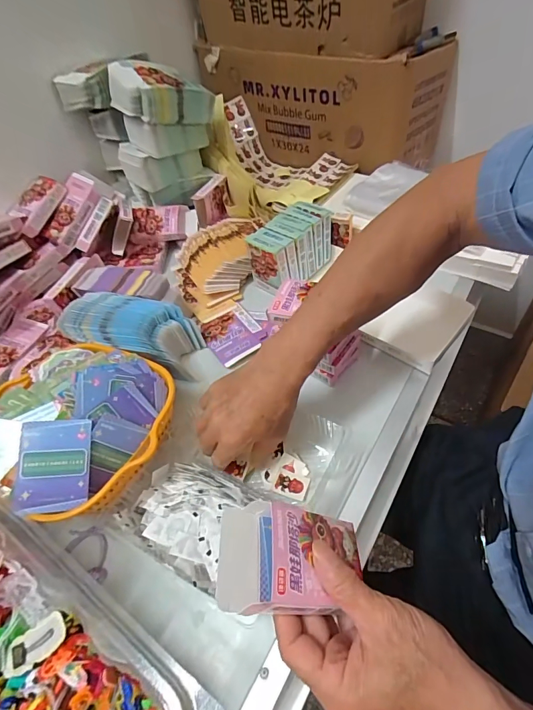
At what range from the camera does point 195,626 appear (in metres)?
0.371

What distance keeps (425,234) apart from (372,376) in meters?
0.244

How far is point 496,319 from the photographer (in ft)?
4.045

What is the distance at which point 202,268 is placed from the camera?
693mm

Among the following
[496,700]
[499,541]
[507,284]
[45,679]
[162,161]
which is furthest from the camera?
[162,161]

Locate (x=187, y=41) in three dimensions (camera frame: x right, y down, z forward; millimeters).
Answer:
(-184, -776, 1017)

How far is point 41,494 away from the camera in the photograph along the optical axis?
1.270ft

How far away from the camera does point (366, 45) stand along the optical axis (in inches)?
37.73

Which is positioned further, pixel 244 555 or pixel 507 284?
pixel 507 284

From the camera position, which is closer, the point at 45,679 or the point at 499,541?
the point at 45,679

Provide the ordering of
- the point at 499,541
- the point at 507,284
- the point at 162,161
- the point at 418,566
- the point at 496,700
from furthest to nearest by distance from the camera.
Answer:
1. the point at 162,161
2. the point at 507,284
3. the point at 418,566
4. the point at 499,541
5. the point at 496,700

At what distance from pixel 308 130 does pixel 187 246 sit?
46.3 cm

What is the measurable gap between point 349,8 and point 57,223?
2.428 ft

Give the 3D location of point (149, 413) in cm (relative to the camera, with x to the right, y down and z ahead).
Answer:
(-12.7, 6.9, 44.7)

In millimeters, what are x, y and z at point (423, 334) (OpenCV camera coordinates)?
(244, -30, 554)

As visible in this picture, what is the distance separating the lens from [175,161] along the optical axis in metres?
0.773

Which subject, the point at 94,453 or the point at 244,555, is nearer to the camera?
the point at 244,555

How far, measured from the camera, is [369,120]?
83.5 centimetres

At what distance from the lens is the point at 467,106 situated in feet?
3.352

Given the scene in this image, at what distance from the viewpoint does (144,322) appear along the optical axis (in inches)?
21.28

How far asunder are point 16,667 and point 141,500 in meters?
0.156

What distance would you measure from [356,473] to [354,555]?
14.8 centimetres

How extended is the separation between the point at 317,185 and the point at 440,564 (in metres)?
0.749
